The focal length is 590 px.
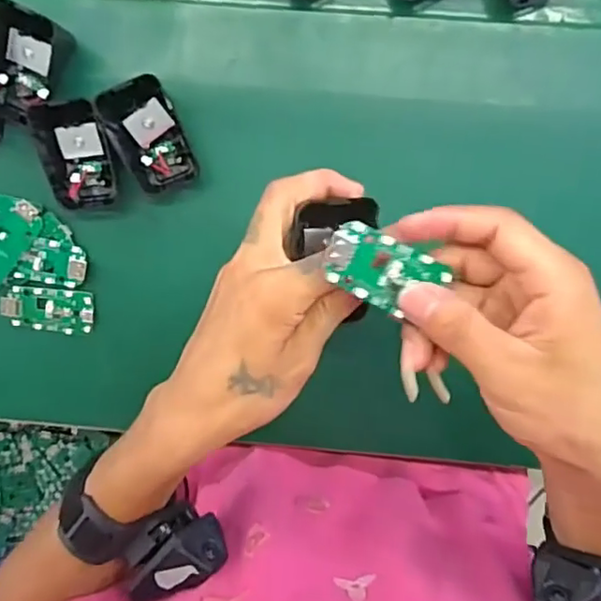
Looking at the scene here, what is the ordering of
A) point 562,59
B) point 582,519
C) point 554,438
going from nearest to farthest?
point 554,438, point 582,519, point 562,59

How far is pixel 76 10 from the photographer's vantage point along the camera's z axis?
1.263 feet

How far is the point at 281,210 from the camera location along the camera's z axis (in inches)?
11.39

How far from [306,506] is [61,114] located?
0.294m

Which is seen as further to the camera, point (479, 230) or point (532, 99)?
point (532, 99)

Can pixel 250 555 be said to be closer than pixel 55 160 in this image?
Yes

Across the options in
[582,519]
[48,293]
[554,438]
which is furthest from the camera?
[48,293]

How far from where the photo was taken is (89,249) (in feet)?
1.331

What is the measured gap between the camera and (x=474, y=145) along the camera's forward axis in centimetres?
39.2

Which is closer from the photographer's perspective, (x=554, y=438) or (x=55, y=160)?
(x=554, y=438)

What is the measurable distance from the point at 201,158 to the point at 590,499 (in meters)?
0.304

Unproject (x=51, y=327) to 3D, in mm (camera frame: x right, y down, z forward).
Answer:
(-177, 19, 417)

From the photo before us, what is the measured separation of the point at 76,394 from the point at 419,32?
13.36 inches

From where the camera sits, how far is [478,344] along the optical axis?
256 millimetres

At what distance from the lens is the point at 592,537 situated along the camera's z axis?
29.8 cm

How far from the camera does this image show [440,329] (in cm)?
26.1

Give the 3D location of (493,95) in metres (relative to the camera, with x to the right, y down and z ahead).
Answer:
(0.125, -0.133, 0.381)

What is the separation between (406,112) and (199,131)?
0.452ft

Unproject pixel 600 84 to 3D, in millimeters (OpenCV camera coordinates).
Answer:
(190, -136, 372)

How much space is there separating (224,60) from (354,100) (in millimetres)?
88

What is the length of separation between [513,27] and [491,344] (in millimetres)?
232

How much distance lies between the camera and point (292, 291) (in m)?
0.271

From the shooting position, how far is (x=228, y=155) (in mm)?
395
